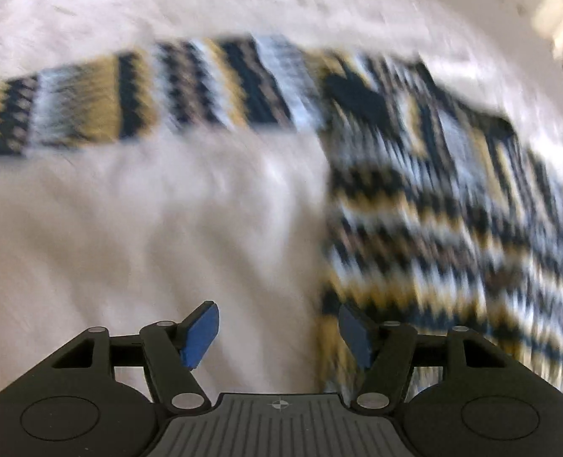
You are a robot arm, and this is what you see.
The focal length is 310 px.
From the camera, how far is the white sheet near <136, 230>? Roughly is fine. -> around 18 cm
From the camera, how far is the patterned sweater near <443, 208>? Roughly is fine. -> around 26 cm
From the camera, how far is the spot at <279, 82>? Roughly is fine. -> around 26 cm
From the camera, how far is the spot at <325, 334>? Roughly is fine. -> around 19 cm
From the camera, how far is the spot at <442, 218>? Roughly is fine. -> around 25 cm
